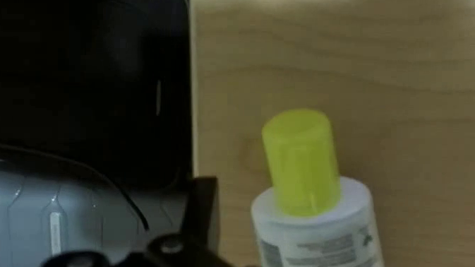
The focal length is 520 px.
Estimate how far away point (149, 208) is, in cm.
86.1
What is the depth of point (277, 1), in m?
0.164
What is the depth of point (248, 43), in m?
0.170
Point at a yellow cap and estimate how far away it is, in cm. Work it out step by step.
Pixel: (297, 134)
Edge pixels: (292, 109), (311, 215)
Size in the image = √((311 − 292)² + (215 − 109)²) = 108 px
Real size ≈ 3.4 cm
Distance from the camera = focal length × real size ÷ size in the image = 520 × 3.4 ÷ 108 = 16.4 cm
